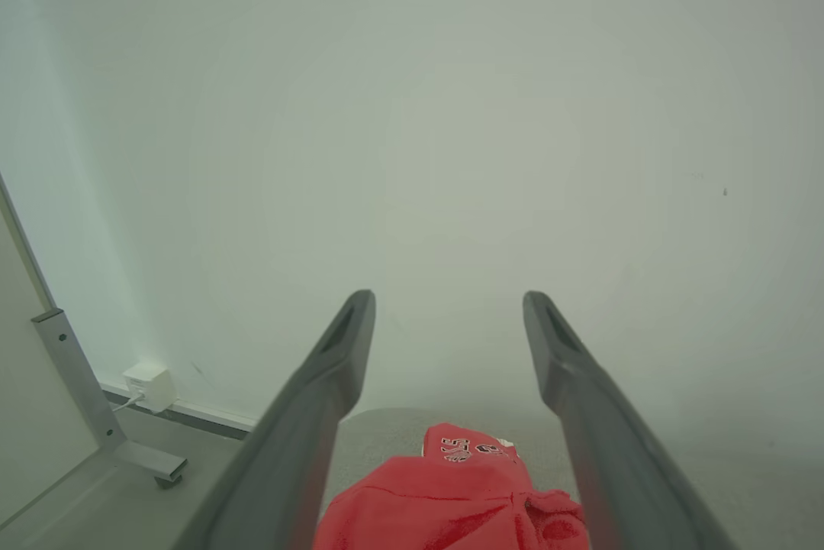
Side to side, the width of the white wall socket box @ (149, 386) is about 97 millimetres.
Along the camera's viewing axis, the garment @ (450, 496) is 202 millimetres out.
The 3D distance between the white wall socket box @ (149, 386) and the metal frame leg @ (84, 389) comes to 126 millimetres.
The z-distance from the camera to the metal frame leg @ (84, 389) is 667 millimetres.
